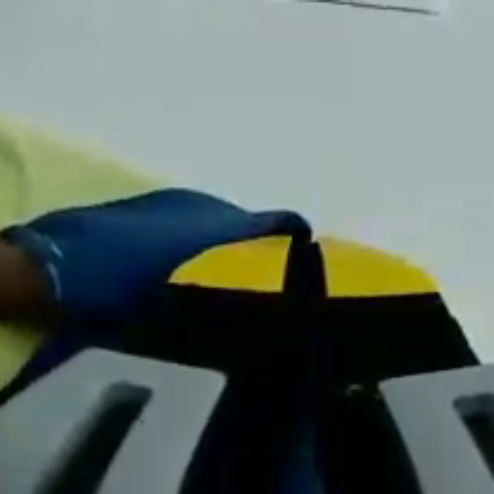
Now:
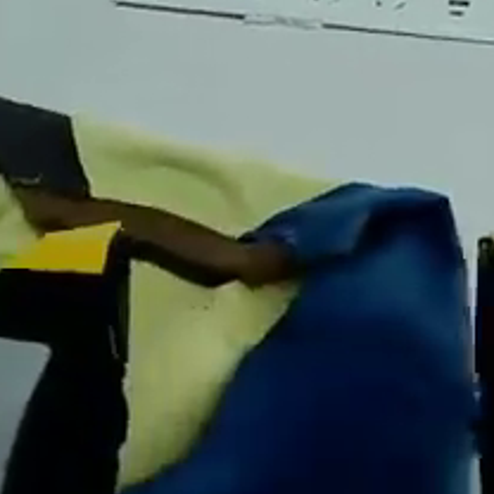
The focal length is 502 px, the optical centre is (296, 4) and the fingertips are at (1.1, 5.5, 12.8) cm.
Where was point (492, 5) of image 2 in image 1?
out of view
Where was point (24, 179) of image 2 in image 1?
out of view
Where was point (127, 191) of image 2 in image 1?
out of view
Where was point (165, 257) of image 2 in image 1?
out of view
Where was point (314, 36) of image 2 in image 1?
out of view
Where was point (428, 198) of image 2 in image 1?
[265, 215]
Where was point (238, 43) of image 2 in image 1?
[108, 3]
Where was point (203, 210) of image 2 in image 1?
out of view
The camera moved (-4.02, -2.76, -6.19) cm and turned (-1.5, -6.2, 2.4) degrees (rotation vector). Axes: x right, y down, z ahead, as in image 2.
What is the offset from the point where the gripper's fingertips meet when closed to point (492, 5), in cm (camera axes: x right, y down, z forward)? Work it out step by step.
In image 1: out of view, so can't triangulate
Depth ~ 29.1 cm
Right of the camera ~ 12.0 cm
Down from the camera ~ 0.1 cm
From the fingertips = (right, down, depth) - fingertips = (12.0, 0.1, 29.1) - (1.1, 5.5, 12.8) = (10.9, -5.4, 16.3) cm
Between the fingers? no
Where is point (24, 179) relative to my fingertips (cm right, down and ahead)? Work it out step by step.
In image 1: out of view, so can't triangulate
Depth ~ 21.3 cm
Right of the camera ~ -13.5 cm
Down from the camera ~ 8.7 cm
From the fingertips = (right, down, depth) - fingertips = (-13.5, 8.7, 21.3) - (1.1, 5.5, 12.8) = (-14.6, 3.2, 8.5) cm
Between the fingers? no
